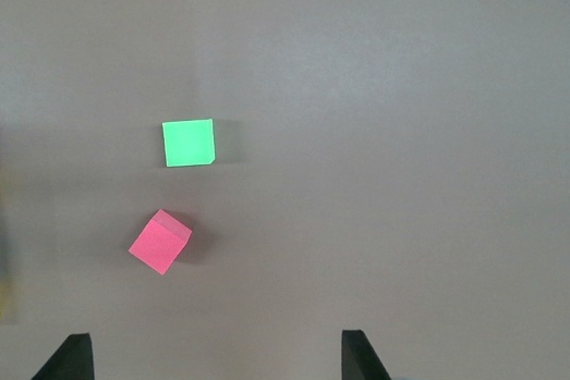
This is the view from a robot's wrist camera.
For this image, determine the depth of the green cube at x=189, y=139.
~0.57 m
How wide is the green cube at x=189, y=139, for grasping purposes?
~0.07 m
